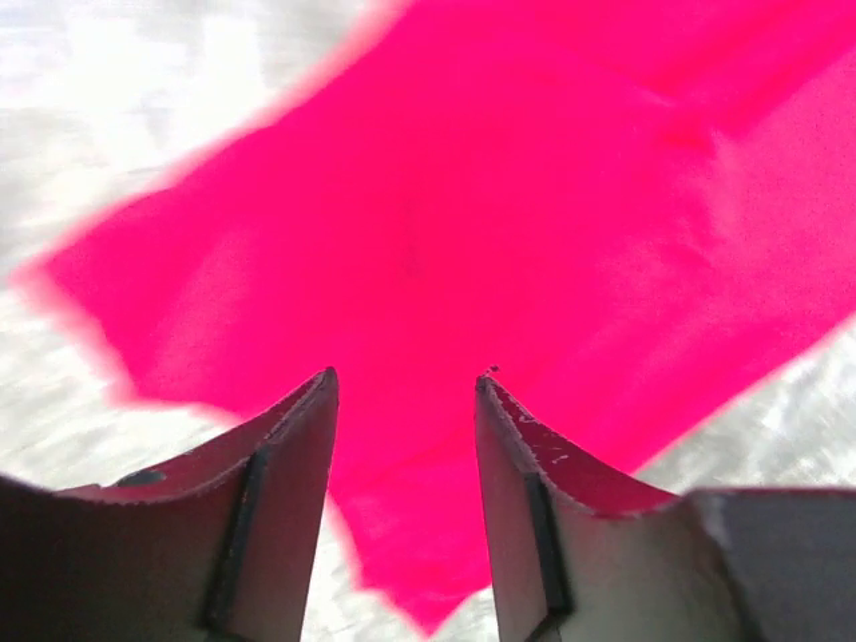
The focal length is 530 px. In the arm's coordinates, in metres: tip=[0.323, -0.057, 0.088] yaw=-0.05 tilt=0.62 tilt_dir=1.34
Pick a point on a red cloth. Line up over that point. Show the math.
Red cloth: pixel (593, 199)
Going straight down, the gripper lands at: (392, 324)
Offset right in the picture ≈ 0.078 m
Offset up in the picture ≈ 0.051 m
Picture right, in the arm's axes = (cos(yaw), sin(yaw)) = (cos(-0.05), sin(-0.05)) = (0.999, -0.050)
Picture up, in the arm's axes = (-sin(yaw), cos(yaw)) = (0.050, 0.999)
Move = offset right · picture right + offset up · picture up = 0.078 · (0.999, -0.050) + 0.051 · (0.050, 0.999) = (0.080, 0.047) m
Target = tip + move = (0.323, -0.057) + (0.080, 0.047) = (0.403, -0.010) m
Length of the move = √(0.080² + 0.047²) = 0.093 m
Already lined up (within 0.02 m)? 0.093 ≥ 0.02, so no
